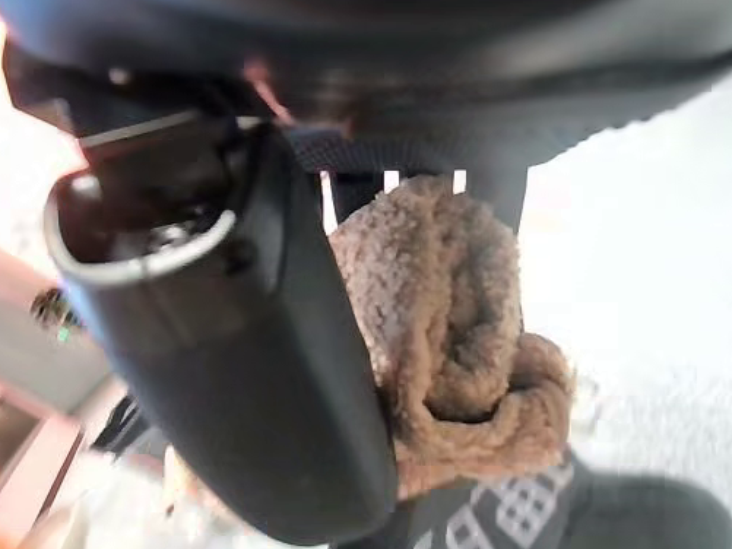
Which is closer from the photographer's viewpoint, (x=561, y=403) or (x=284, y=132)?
(x=284, y=132)

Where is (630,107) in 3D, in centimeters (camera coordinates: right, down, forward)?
(3.2, -2.0, 5.3)

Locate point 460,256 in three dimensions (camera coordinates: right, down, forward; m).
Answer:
(0.019, -0.004, 0.089)

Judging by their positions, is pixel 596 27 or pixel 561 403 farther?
pixel 561 403

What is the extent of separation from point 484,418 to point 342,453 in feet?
0.098

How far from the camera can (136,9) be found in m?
0.044

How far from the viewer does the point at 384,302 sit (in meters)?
0.085

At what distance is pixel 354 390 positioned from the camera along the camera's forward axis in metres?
0.067

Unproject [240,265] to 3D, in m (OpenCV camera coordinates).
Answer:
(-0.014, -0.001, 0.050)

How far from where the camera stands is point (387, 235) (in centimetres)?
9.1

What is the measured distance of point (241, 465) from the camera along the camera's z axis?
0.066m

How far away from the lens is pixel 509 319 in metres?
0.083

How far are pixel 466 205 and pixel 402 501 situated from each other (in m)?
0.088

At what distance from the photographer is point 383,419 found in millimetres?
77

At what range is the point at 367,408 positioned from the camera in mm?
70

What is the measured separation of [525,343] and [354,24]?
2.69 inches

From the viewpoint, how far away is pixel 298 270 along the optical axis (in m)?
0.055

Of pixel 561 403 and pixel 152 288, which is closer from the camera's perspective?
pixel 152 288

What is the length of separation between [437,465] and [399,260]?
0.039 metres

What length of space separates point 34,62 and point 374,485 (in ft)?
0.240
